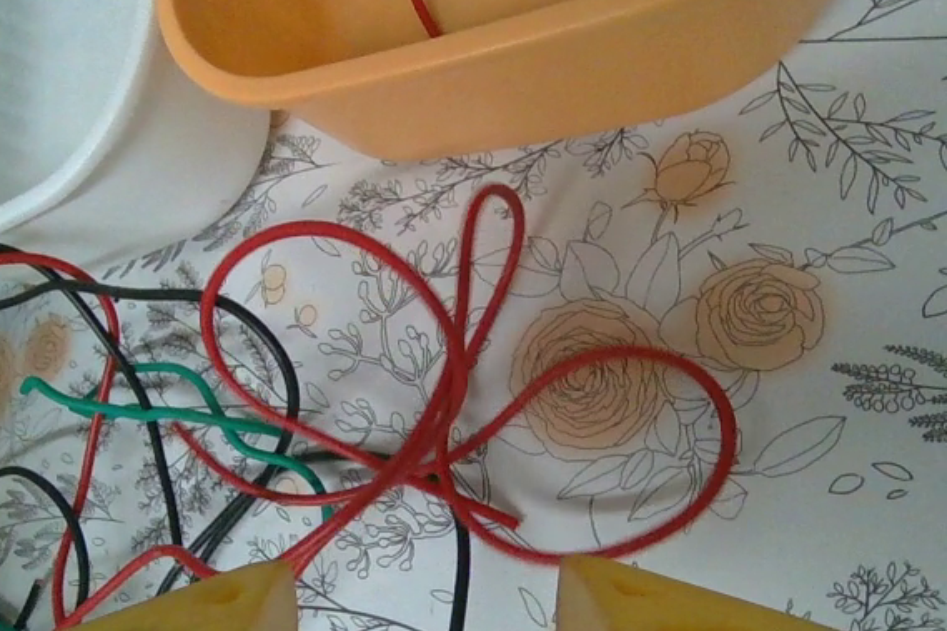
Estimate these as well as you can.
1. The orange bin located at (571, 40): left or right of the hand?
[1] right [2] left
1
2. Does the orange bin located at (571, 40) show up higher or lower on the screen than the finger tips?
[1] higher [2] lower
1
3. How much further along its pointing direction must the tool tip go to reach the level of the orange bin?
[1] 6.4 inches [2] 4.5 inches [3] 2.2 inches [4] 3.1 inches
3
